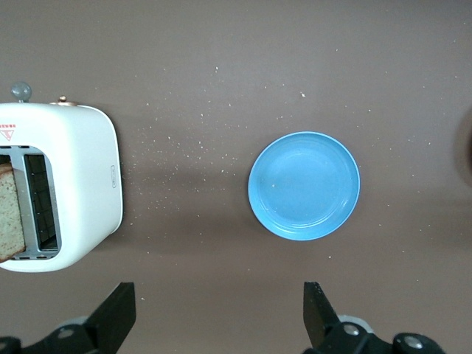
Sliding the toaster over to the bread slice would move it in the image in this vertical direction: down.
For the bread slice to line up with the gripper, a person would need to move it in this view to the right.
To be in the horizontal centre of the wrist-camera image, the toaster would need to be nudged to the right.
